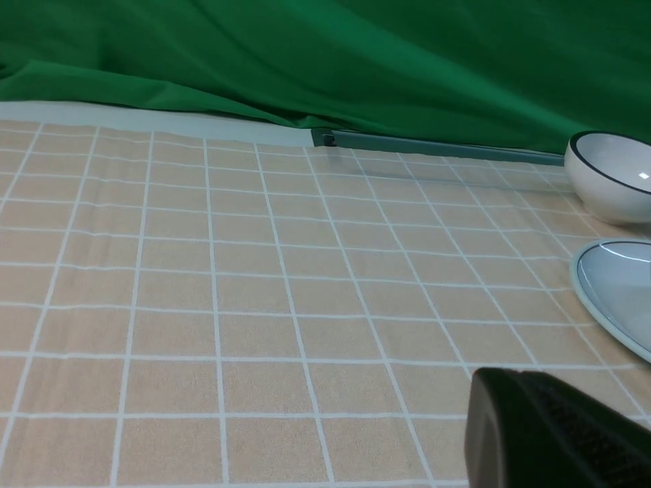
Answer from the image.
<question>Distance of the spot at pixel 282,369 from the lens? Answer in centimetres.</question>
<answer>About 33.5 centimetres</answer>
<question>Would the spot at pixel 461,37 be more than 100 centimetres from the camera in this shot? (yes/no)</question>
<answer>No</answer>
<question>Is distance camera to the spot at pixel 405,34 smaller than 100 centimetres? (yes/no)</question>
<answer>Yes</answer>
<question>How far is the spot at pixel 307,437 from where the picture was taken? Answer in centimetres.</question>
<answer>About 29.9 centimetres</answer>
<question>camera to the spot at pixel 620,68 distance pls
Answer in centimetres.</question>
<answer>About 67.1 centimetres</answer>
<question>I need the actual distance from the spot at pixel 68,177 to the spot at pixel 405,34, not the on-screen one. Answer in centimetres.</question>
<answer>About 35.6 centimetres</answer>
